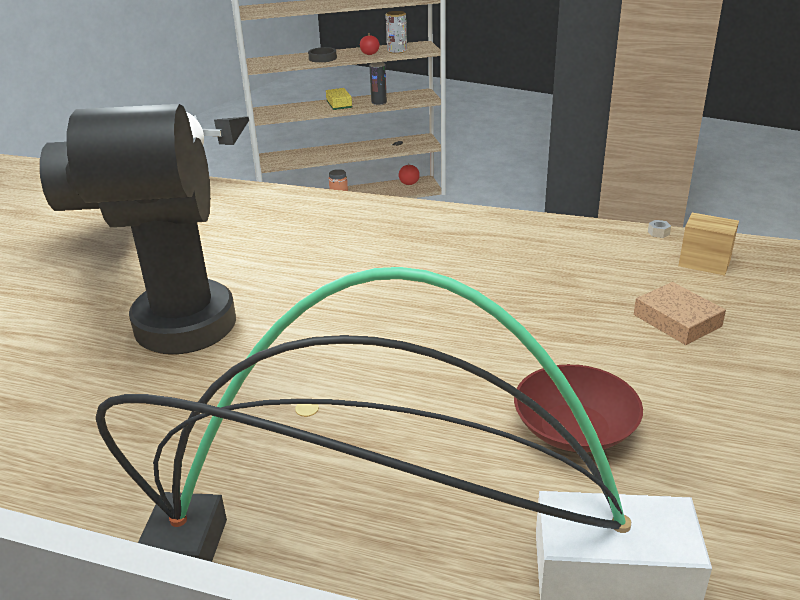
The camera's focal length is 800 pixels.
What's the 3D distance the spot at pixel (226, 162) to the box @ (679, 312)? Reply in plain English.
Somewhere around 2579 millimeters.
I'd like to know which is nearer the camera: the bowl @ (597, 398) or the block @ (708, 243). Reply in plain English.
The bowl is nearer.
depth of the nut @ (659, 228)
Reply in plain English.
It's 1083 millimeters away.
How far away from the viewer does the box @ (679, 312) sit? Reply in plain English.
Around 890 millimeters.
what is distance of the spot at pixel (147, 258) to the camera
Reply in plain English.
I'd say 857 millimeters.
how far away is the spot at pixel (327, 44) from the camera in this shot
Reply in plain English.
Roughly 4320 millimeters from the viewpoint.
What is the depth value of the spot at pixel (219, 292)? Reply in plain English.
938 millimeters.
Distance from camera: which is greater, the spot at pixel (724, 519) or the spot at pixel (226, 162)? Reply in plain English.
The spot at pixel (226, 162) is farther.
